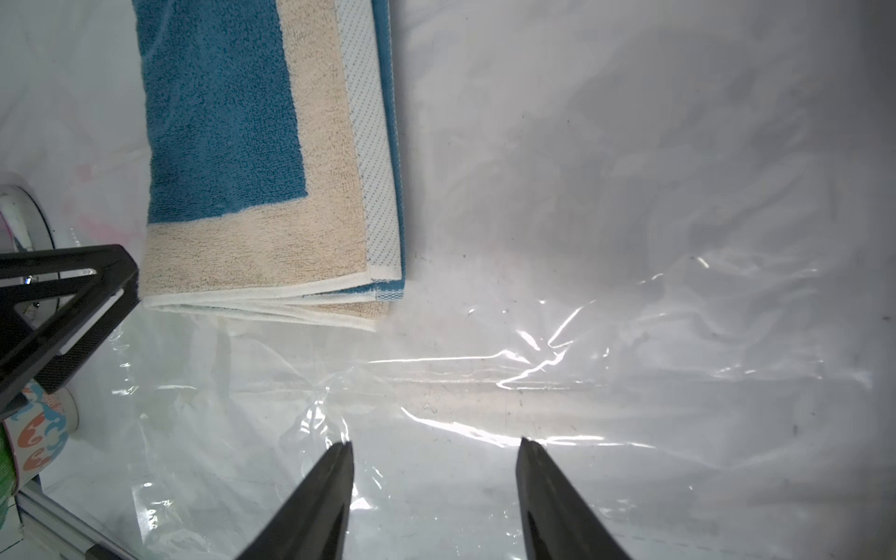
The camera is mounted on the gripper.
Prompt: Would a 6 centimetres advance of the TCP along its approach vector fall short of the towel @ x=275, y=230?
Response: Yes

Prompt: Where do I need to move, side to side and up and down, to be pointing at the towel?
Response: 9.3 centimetres to the left, 3.3 centimetres up

